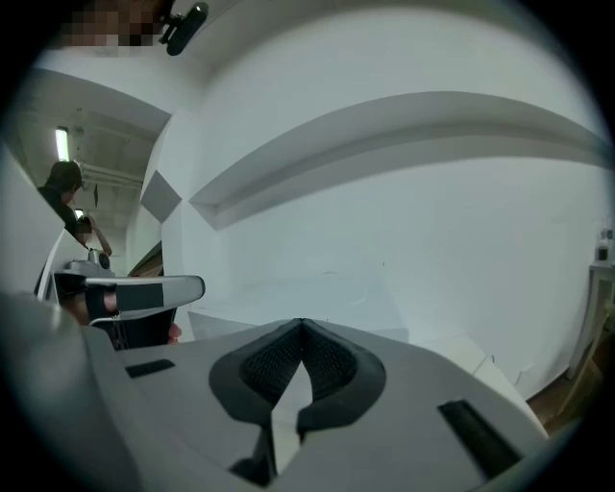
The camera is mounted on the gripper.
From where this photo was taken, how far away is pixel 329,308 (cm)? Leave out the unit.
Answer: 47.2
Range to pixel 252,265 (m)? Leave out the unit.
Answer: 0.608
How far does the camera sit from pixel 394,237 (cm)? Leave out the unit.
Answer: 40.2
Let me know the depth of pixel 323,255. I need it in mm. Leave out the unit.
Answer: 488
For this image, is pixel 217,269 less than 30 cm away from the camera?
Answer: no
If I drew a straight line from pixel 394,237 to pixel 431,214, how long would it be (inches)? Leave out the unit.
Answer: 5.6
